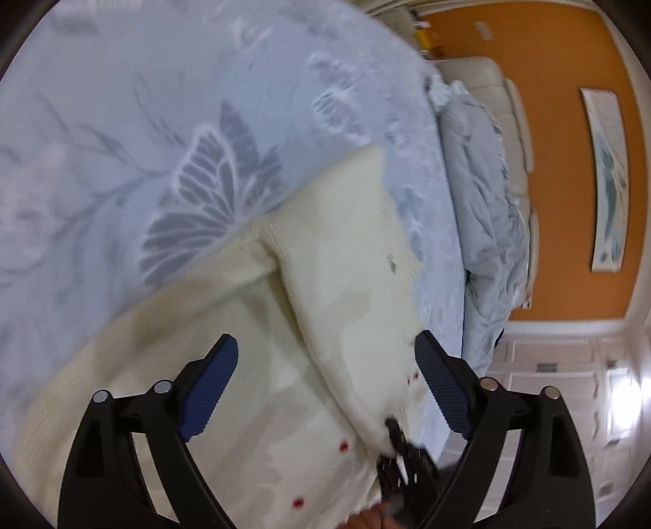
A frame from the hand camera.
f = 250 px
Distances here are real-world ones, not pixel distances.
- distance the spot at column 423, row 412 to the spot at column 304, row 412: 47.1 centimetres.
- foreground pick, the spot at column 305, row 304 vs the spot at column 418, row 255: The spot at column 305, row 304.
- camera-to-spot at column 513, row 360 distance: 169.6 centimetres.
